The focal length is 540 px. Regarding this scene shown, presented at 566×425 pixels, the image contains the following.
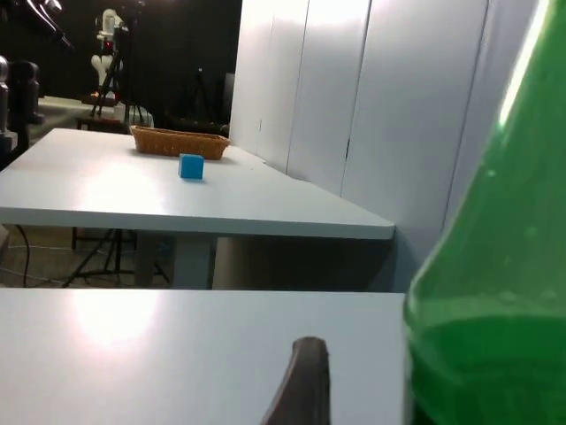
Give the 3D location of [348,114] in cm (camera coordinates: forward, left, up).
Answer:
(121.0, -15.0, 25.4)

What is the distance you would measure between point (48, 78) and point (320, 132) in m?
3.28

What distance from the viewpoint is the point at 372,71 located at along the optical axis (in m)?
1.11

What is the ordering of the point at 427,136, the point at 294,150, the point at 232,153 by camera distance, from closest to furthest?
the point at 427,136 → the point at 294,150 → the point at 232,153

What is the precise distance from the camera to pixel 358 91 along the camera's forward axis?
116.8cm

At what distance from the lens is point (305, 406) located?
0.282 feet

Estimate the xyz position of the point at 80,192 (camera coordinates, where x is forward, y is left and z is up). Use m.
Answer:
(0.910, 0.339, 0.059)

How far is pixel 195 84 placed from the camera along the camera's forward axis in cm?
417.7

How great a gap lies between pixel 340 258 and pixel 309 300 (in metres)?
0.59

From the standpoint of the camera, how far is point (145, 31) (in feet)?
13.04

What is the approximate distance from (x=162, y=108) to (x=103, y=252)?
1701mm

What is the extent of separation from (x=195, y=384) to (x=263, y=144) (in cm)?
153.4

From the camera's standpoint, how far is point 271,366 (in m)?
0.41

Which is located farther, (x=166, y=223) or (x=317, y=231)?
(x=317, y=231)

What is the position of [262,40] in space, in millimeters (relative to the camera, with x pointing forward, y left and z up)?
(1957, 72, 678)

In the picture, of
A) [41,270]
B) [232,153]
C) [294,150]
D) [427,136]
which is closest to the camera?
[427,136]

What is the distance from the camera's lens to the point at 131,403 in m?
0.34

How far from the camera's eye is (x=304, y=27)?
5.022ft

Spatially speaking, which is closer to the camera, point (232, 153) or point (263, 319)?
point (263, 319)

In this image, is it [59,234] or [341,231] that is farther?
[59,234]

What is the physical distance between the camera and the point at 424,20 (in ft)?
3.09

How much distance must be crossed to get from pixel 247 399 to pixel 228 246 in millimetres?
1534

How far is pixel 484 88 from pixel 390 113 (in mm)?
269
